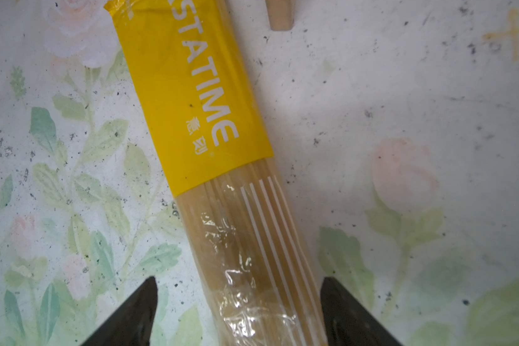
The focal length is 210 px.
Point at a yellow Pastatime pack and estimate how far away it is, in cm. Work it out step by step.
Position in the image: (169, 15)
Edge pixels: (137, 94), (240, 57)
Size in pixels = √((240 − 137)² + (94 − 57)²) = 109 px
True size ≈ 7.8 cm
Depth = focal length × true size ÷ size in pixels = 210 × 7.8 ÷ 109 = 15.0 cm
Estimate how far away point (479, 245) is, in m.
0.117
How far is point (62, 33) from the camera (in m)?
0.206
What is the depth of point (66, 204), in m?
0.201
